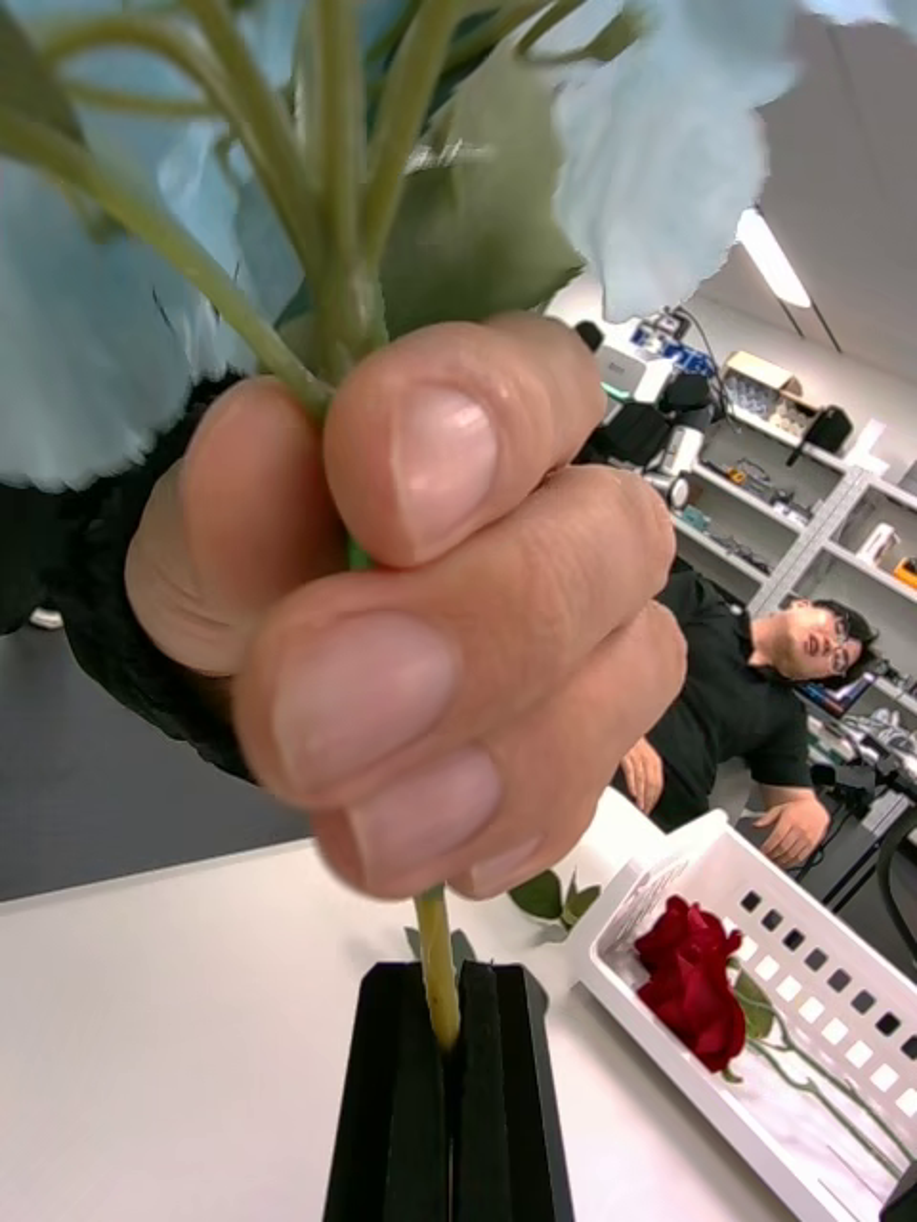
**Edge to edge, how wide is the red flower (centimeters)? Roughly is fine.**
6 cm.

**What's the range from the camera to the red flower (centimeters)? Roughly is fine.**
57 cm.

